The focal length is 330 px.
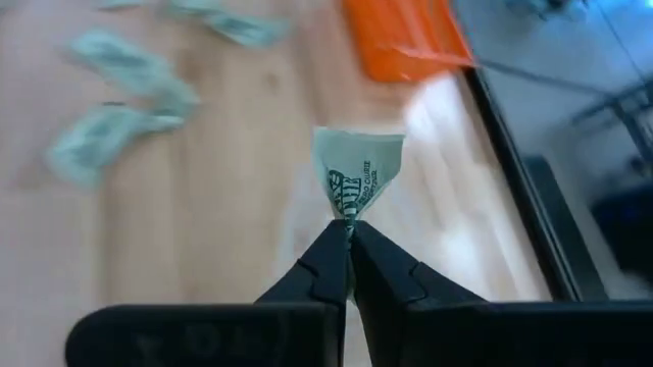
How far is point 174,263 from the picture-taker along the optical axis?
203 millimetres

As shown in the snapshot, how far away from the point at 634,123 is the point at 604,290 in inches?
52.32

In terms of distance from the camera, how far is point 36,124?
0.196 meters

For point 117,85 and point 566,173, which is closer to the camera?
point 117,85

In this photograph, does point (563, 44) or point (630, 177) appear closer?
point (630, 177)

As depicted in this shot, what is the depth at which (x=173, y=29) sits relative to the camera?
265 millimetres

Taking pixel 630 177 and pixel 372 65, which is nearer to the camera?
pixel 372 65

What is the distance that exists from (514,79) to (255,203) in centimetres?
264.1

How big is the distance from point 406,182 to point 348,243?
0.236m

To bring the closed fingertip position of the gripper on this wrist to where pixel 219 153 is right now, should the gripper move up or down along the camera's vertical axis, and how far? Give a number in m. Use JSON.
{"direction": "up", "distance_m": 0.039}

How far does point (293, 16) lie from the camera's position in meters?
0.333

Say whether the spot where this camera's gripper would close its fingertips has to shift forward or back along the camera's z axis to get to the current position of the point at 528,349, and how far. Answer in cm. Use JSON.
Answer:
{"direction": "back", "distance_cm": 7.2}

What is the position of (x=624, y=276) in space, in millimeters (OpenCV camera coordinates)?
(1809, 576, 1988)

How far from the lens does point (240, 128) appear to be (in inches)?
10.18

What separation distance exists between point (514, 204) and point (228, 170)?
1.058ft

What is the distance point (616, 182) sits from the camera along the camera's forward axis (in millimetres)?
2408

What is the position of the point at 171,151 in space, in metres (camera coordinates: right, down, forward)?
(-0.105, -0.021, 0.228)

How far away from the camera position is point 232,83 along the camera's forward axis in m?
0.271

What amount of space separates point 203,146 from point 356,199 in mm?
168

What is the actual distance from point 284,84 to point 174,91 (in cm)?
9.5

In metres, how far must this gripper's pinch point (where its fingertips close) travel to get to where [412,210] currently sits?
0.211

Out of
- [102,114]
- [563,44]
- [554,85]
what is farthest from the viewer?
[563,44]

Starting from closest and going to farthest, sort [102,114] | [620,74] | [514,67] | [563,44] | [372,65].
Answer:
1. [102,114]
2. [372,65]
3. [514,67]
4. [563,44]
5. [620,74]

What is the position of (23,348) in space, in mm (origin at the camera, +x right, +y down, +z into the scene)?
(-146, 81, 160)

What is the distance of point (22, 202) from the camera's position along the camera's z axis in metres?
0.180

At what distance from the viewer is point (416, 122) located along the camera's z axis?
358 millimetres

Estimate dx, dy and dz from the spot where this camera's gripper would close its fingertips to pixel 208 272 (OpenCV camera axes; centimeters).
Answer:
(-8.4, 3.9, 10.0)
